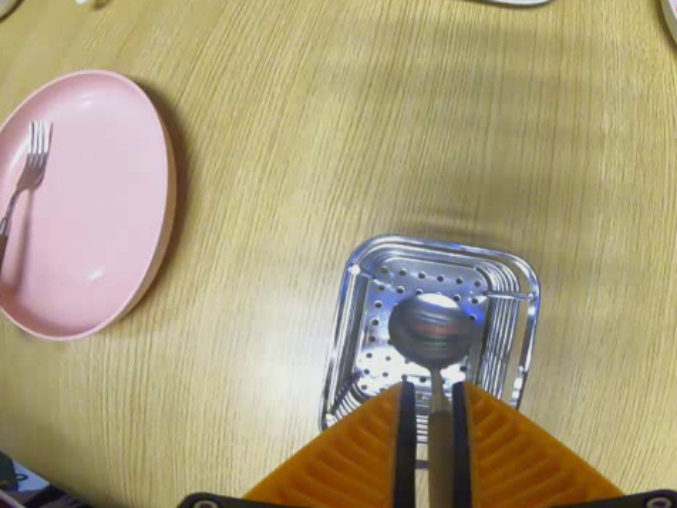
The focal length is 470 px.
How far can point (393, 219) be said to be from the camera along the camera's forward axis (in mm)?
277

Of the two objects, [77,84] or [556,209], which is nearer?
[556,209]

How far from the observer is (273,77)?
0.984 feet

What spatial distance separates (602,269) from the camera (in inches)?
9.96

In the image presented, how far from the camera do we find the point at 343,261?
28.0 cm

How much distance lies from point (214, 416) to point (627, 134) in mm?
349

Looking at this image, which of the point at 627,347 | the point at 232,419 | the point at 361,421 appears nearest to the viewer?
the point at 361,421

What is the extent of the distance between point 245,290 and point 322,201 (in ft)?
0.261

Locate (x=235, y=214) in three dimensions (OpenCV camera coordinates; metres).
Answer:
(-0.067, -0.028, 0.293)

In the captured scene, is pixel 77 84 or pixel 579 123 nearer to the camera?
pixel 579 123

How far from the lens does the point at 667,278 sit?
24.5 centimetres

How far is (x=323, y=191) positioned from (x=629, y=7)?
0.962ft

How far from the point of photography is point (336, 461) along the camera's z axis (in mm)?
105

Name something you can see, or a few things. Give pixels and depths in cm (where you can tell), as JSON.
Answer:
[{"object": "metal cutlery holder", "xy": [367, 313]}, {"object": "spoon", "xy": [434, 335]}, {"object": "pink plate", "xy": [97, 207], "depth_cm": 30.6}]

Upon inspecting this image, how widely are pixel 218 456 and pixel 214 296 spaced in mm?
123

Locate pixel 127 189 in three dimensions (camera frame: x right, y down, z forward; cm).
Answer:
(-15.0, -4.6, 30.1)

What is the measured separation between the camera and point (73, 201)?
1.020 ft

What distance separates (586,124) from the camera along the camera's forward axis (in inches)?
10.42
